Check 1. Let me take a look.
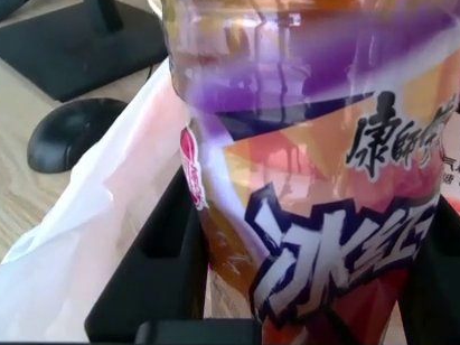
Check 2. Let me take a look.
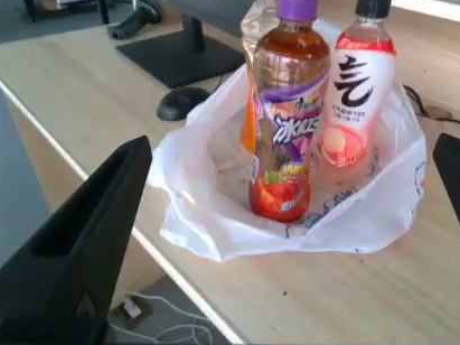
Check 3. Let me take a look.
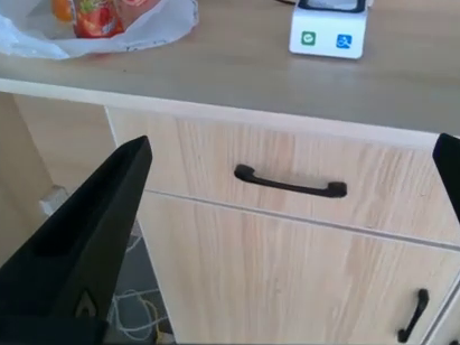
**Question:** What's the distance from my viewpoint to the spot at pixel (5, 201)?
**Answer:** Approximately 127.7 cm

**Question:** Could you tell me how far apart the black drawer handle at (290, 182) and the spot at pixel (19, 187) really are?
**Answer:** Approximately 117.0 cm

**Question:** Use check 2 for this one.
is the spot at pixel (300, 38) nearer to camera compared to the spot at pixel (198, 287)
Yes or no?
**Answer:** Yes

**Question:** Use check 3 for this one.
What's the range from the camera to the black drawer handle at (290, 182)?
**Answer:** Approximately 41.6 cm

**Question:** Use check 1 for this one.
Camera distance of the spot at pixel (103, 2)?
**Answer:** Approximately 43.1 cm

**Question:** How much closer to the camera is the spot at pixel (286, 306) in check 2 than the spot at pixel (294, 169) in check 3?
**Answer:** 9.8 cm

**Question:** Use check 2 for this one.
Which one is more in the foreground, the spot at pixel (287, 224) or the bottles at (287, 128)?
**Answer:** The bottles at (287, 128)

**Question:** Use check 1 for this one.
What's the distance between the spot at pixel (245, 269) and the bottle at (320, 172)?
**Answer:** Approximately 3.0 cm

